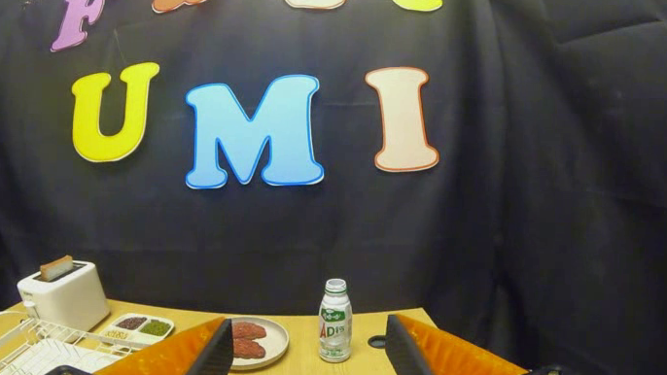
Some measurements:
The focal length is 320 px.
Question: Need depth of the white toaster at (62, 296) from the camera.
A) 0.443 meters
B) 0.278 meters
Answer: A

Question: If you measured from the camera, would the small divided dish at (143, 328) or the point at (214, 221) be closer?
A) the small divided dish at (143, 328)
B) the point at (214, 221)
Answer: A

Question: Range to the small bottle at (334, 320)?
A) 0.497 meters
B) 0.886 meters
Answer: A

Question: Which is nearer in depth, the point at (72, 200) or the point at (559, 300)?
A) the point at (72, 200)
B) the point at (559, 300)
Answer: B

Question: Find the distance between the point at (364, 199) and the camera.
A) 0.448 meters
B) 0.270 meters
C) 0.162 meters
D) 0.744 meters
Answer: D

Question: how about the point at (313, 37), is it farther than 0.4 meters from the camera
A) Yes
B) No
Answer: A

